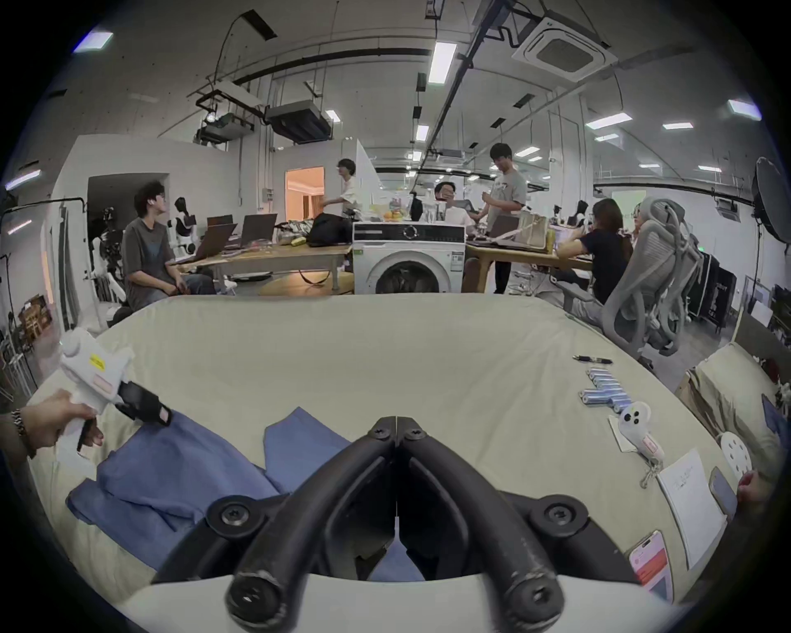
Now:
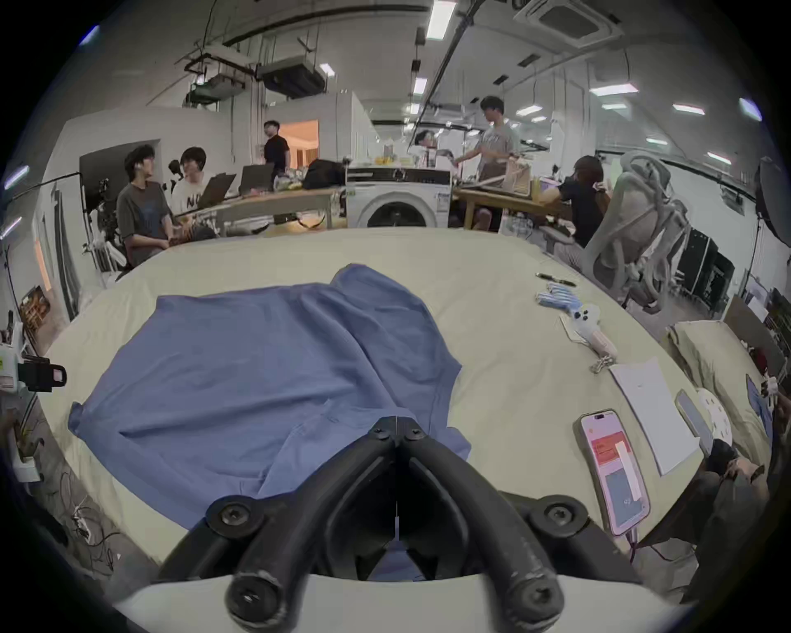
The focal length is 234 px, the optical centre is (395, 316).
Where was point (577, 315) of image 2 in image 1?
[627, 418]
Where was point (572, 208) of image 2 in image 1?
[594, 262]
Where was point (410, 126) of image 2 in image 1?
[412, 173]
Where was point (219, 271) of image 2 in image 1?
[209, 351]
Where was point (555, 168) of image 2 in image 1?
[556, 209]
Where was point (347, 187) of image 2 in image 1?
[354, 245]
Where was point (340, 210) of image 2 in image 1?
[345, 264]
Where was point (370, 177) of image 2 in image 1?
[379, 234]
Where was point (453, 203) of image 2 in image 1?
[467, 261]
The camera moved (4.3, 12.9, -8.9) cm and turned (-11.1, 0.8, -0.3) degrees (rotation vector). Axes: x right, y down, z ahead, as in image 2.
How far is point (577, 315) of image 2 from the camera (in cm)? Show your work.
Same point in image 1: (627, 418)
Lens distortion: too large to triangulate
Depth ≈ 37.3 cm
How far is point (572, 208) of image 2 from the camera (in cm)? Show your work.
Same point in image 1: (594, 262)
Lens distortion: too large to triangulate
Depth ≈ 101.6 cm
